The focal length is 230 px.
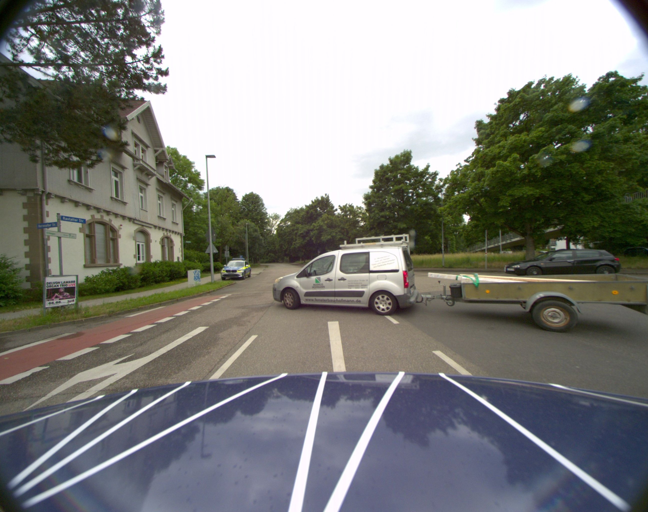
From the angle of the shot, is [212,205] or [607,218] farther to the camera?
[212,205]

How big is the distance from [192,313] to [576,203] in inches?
947

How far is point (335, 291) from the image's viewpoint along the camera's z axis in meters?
5.91

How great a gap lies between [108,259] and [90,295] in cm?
455

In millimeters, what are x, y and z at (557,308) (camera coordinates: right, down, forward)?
(4105, 877, 4030)

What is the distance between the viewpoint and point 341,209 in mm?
31972

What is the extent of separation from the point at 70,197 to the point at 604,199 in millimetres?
32688

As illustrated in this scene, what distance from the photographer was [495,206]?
16252 millimetres

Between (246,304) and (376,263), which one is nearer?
(376,263)

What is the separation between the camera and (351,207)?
31891 millimetres

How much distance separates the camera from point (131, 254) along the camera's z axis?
16214 mm

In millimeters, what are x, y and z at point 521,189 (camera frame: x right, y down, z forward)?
(12274, -4313, 14262)

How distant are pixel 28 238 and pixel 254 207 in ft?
175

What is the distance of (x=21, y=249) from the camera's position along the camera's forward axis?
9606mm

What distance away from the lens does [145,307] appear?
8.29 meters

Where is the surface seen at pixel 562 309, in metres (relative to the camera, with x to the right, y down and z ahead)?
(4.20, 0.90, 4.02)

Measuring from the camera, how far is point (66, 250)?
1106 cm

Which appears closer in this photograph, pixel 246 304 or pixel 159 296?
pixel 246 304

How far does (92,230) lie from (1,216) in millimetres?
3350

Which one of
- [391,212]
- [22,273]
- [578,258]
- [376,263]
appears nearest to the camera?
[376,263]

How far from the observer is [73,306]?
6.89m

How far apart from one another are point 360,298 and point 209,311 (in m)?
5.16

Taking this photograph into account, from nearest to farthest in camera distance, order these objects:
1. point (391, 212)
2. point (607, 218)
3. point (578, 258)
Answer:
point (578, 258) < point (607, 218) < point (391, 212)
